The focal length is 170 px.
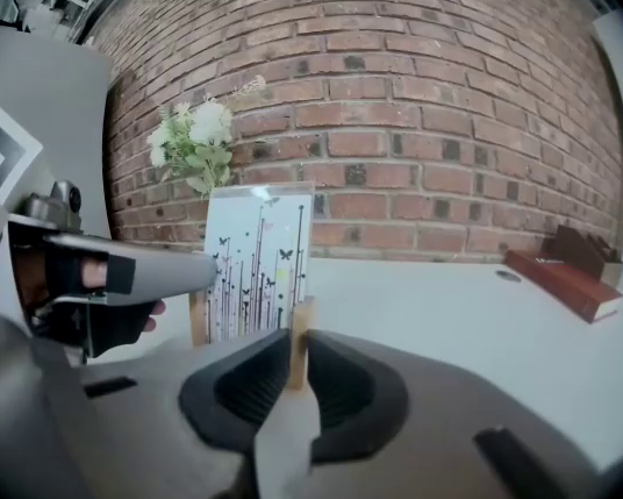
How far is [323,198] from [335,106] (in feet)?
0.585

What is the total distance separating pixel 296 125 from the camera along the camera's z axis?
0.963ft

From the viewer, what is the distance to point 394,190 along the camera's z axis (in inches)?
11.96

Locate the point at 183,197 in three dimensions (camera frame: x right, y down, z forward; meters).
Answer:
(-0.332, -0.136, 0.380)

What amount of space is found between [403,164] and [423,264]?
19.7 centimetres

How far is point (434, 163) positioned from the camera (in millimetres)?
275

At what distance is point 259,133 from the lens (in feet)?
1.008

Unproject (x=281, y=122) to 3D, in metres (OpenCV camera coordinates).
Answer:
(-0.056, -0.249, 0.295)

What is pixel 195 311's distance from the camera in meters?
0.126

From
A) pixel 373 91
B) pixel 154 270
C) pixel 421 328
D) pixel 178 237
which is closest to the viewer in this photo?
pixel 154 270

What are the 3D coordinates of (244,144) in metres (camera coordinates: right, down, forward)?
(-0.138, -0.219, 0.319)

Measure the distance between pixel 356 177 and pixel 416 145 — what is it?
0.131 metres

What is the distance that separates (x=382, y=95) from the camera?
0.824ft

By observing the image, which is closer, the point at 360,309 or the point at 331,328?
the point at 331,328

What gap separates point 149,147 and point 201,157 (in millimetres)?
344

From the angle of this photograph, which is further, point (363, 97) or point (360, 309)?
point (363, 97)

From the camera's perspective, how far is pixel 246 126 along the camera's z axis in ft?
1.002

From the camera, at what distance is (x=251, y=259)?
0.122m

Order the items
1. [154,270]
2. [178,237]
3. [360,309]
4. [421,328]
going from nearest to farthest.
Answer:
[154,270]
[421,328]
[360,309]
[178,237]

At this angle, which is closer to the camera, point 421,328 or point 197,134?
point 421,328

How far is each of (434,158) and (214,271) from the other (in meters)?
0.388

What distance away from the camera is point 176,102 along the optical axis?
30.0 centimetres

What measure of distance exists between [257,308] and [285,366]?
44 mm
